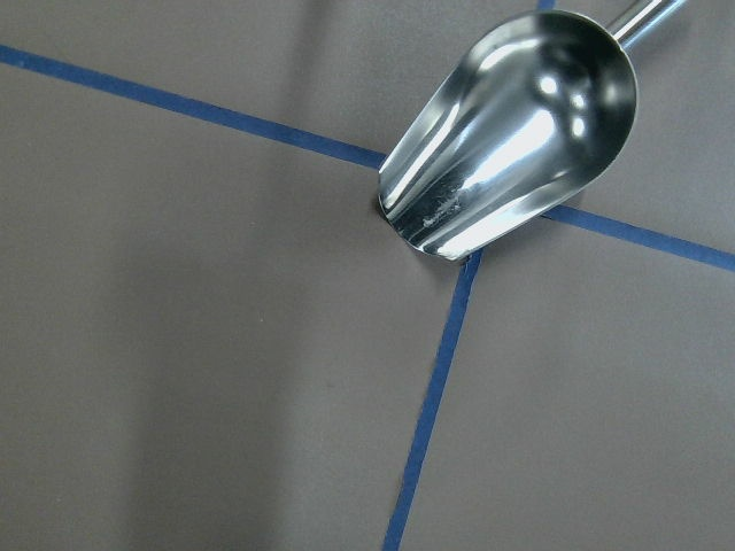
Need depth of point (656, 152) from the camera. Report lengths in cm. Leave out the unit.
32.8
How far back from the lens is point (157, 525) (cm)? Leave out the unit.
32.4
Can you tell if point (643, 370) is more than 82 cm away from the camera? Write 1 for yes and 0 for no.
0
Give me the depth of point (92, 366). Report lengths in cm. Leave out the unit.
32.0
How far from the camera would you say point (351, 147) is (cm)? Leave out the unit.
32.1
